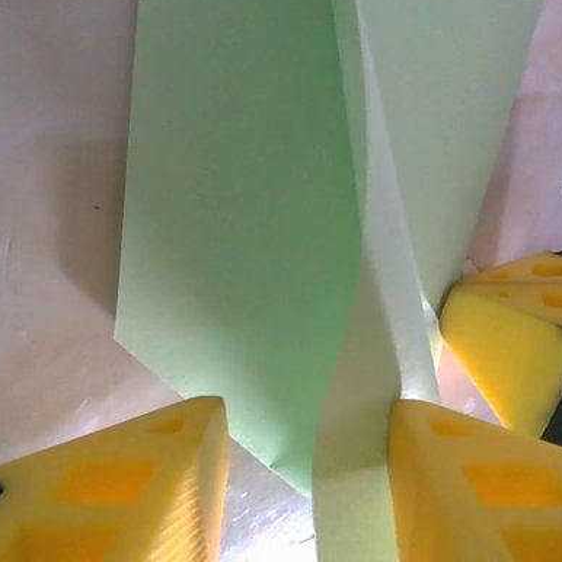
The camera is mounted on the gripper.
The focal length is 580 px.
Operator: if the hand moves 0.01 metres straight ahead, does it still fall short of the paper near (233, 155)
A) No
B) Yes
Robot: B
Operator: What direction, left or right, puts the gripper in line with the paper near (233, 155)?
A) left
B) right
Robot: A
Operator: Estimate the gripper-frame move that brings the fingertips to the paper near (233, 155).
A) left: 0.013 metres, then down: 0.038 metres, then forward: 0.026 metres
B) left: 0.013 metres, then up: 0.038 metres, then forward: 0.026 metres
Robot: B
